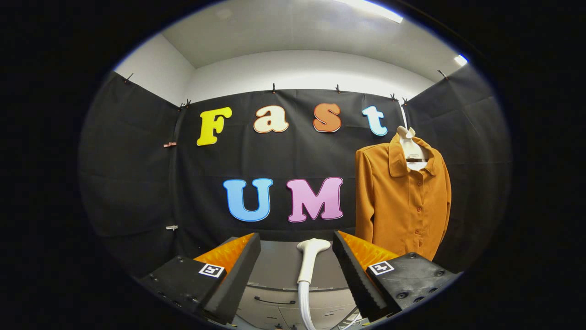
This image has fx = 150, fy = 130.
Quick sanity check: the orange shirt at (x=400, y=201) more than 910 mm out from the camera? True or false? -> false
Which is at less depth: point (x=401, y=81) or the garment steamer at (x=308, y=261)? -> garment steamer at (x=308, y=261)
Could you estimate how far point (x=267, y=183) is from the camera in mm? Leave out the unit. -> 897
